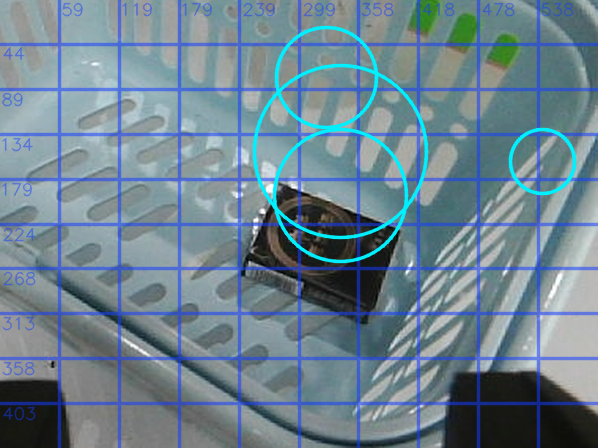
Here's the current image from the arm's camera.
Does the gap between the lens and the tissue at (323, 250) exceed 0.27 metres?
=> yes
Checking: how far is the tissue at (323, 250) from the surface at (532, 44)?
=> roughly 0.146 metres
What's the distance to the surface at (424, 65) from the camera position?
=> roughly 0.369 metres
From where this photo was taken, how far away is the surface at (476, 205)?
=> roughly 0.392 metres
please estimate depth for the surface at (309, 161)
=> roughly 0.462 metres
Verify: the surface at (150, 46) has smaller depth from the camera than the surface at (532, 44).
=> no
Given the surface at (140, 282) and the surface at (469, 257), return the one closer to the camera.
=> the surface at (469, 257)
